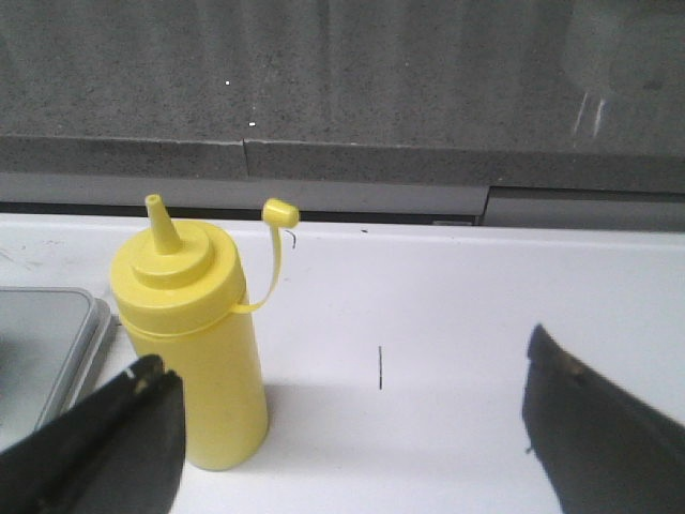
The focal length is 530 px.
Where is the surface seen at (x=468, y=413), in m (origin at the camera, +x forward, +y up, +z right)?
(0.373, -0.119, 0.091)

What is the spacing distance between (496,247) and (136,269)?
1.156ft

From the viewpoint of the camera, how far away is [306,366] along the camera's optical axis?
401 millimetres

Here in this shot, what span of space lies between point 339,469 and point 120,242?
0.297m

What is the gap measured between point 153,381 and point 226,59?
537 millimetres

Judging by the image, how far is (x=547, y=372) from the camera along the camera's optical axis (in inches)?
4.01

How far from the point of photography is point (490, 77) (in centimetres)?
55.0

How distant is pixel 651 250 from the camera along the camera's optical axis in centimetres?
49.5

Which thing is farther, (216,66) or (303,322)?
(216,66)

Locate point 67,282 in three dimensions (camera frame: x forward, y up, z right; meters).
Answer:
(0.462, -0.033, -0.236)

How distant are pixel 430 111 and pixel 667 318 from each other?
268mm

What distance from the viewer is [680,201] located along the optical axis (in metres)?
0.496

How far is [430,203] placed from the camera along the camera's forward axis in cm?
51.5

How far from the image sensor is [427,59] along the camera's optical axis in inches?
22.92

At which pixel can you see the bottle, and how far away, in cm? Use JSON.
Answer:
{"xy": [194, 333], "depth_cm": 24.8}

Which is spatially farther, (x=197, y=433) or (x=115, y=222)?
(x=115, y=222)

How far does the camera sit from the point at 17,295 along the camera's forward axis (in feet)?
1.324

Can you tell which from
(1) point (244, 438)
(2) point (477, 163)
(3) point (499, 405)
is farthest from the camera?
(2) point (477, 163)
